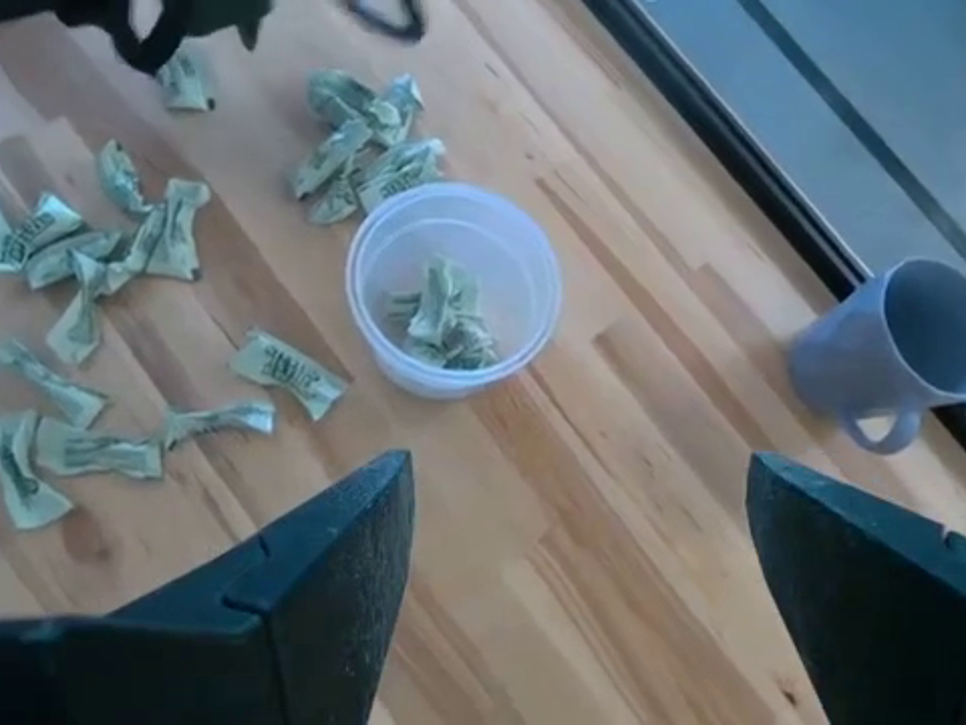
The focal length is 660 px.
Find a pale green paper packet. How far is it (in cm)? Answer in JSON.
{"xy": [37, 504], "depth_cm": 31.9}
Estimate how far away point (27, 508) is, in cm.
31.8
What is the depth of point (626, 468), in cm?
40.7
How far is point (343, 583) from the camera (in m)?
0.076
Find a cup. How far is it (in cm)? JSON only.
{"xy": [876, 335], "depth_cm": 37.0}
